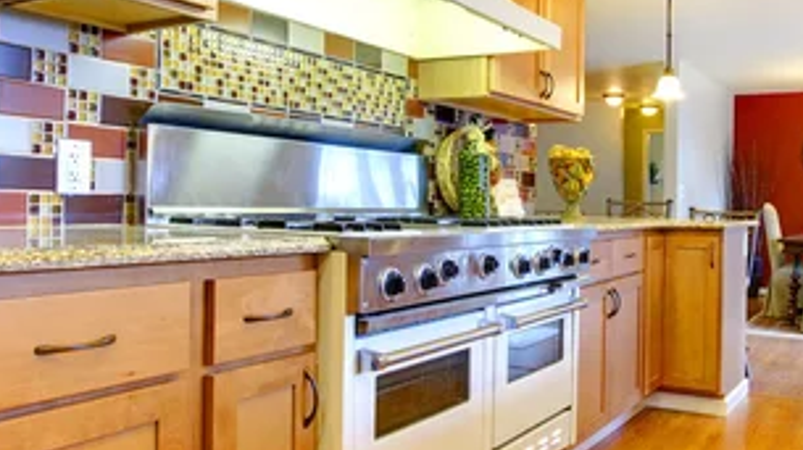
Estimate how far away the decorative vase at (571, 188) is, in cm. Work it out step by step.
Edges: (560, 144), (575, 221)
Physical size ≈ 33.4 cm
Size in the image = √((575 - 560)² + (221 - 144)²) = 78 px
Focal length ≈ 820 px
Depth = focal length × physical size / size in the image = 820 × 33.4 / 78 = 351.1 cm
